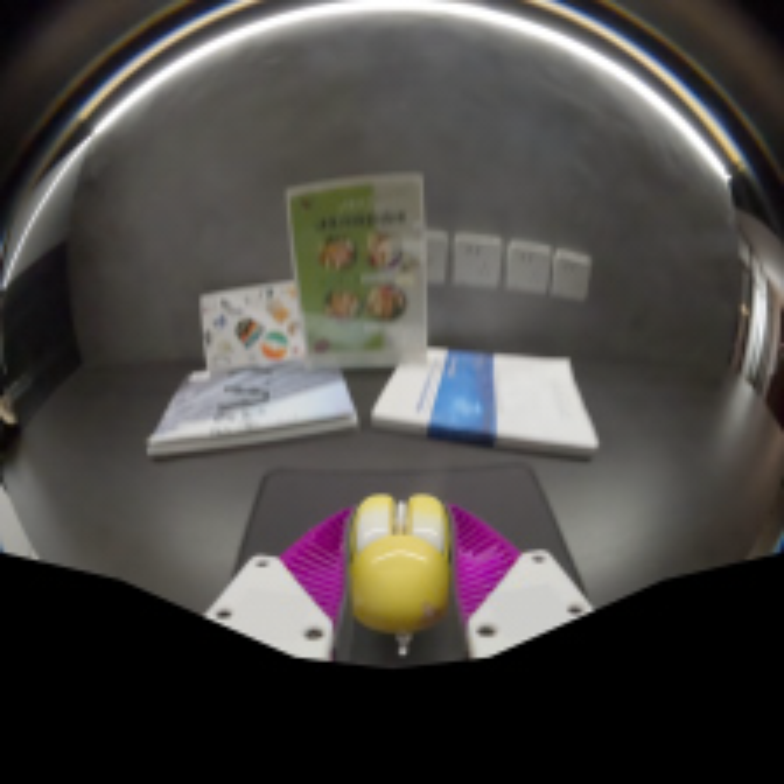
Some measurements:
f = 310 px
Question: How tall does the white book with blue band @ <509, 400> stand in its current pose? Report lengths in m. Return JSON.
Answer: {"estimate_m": 0.030}

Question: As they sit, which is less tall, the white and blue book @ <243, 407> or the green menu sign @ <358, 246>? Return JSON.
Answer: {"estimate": "white and blue book"}

